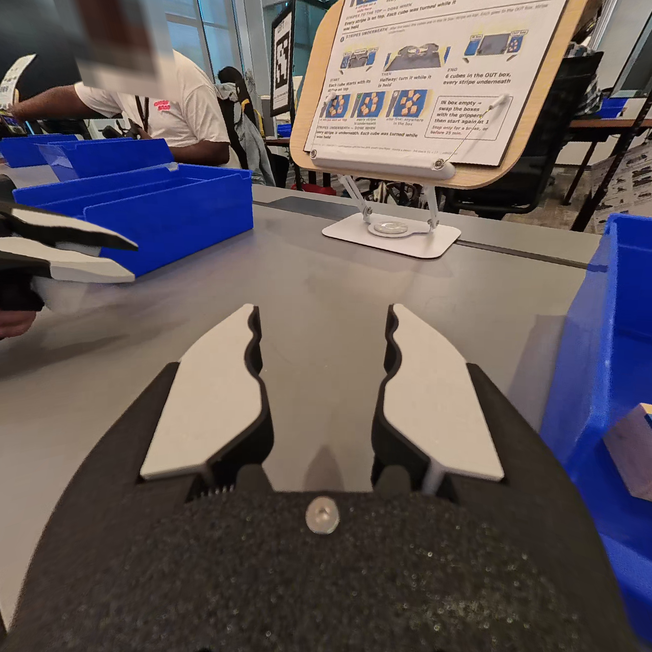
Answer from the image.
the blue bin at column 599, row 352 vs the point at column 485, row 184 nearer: The blue bin at column 599, row 352.
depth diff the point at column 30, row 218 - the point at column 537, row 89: -45 mm.
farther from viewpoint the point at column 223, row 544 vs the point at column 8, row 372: The point at column 8, row 372.
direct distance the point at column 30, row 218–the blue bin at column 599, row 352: 416 mm.
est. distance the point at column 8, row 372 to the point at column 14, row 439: 94 mm.
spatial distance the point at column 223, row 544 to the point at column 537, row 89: 448 mm.
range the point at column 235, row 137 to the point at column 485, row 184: 1401 mm.
